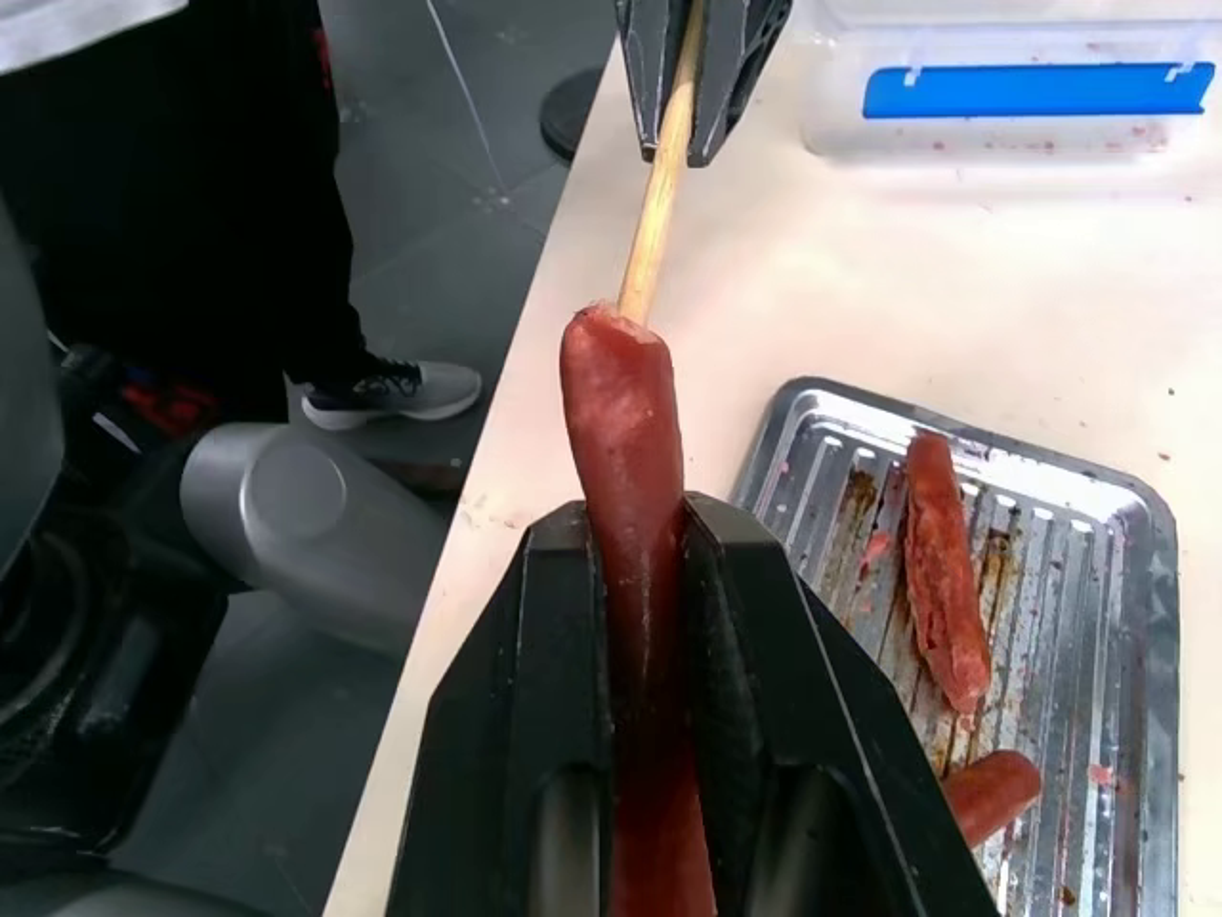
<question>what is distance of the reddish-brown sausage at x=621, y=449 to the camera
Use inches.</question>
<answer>3.3 inches</answer>
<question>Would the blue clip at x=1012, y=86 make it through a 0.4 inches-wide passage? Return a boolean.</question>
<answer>False</answer>
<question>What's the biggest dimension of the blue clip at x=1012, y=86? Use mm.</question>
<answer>152 millimeters</answer>
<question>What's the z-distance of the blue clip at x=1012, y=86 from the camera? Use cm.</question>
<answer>33.1 centimeters</answer>
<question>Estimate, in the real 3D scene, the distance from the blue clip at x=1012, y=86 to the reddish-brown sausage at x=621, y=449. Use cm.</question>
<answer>34.9 centimeters</answer>
